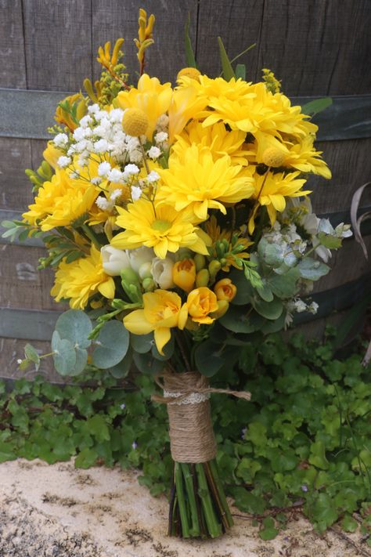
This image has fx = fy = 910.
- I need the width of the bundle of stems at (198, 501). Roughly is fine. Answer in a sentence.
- For the bundle of stems at (198, 501), the width is 64 millimeters.
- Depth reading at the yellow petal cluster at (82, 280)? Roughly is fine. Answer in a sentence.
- The estimated depth of the yellow petal cluster at (82, 280) from the camera is 927 millimeters.
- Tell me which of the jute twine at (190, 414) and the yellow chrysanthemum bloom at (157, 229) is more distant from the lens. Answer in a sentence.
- In this photo, of the jute twine at (190, 414) and the yellow chrysanthemum bloom at (157, 229), the more distant one is the jute twine.
